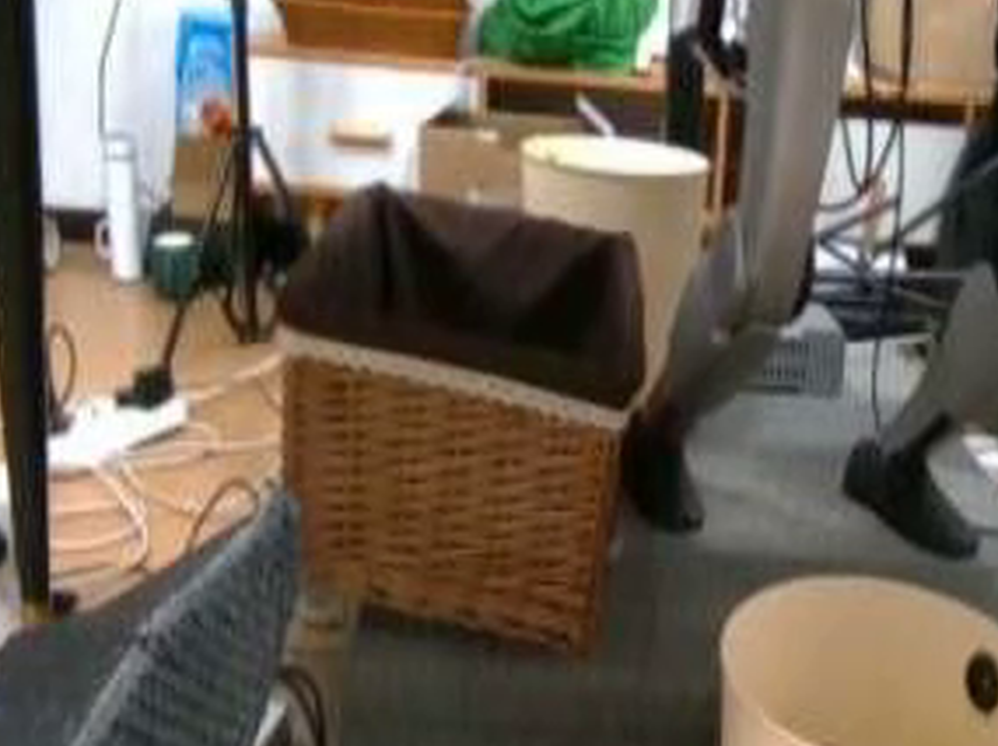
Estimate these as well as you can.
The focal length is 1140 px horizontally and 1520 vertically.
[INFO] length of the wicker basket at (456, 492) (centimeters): 28.7
